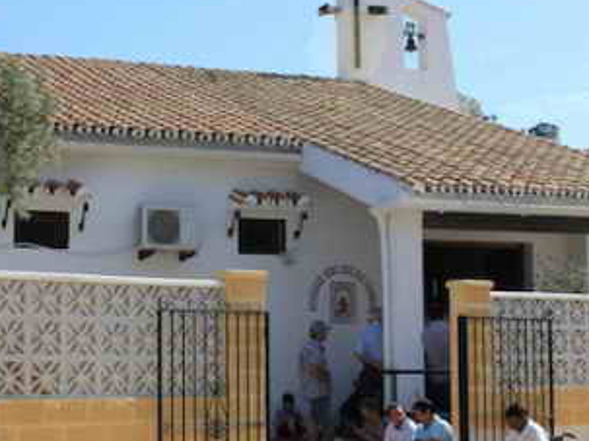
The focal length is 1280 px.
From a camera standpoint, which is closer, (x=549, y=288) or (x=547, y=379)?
(x=547, y=379)

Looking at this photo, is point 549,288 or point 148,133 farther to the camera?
point 549,288

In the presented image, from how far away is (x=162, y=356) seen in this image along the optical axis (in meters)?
9.80

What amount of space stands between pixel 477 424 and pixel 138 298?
3604 millimetres

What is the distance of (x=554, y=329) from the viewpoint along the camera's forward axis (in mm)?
12432

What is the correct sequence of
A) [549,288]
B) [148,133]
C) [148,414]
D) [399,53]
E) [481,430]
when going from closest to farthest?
[148,414], [481,430], [148,133], [549,288], [399,53]

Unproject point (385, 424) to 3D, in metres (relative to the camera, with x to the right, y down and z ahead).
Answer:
(0.86, 1.92, 12.10)

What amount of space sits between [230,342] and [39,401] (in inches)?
66.0

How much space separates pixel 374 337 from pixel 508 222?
2.14 meters

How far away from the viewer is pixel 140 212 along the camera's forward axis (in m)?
14.4

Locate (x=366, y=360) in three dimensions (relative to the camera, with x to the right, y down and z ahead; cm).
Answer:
(76, 149, 1362)

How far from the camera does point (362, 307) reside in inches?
615

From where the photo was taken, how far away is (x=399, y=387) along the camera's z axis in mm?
12865

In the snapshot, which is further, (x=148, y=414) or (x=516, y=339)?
(x=516, y=339)

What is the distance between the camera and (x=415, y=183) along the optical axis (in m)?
13.1

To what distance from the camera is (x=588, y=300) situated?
500 inches

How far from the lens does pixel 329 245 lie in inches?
610

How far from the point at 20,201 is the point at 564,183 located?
6.31 m

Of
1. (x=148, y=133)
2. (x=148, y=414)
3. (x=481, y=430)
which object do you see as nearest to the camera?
(x=148, y=414)

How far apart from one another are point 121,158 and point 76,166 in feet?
1.82

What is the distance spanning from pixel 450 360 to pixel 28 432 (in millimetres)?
4588

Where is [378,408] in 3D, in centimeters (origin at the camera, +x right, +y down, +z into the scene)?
(83, 187, 1274)

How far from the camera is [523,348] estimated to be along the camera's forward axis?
12105 mm
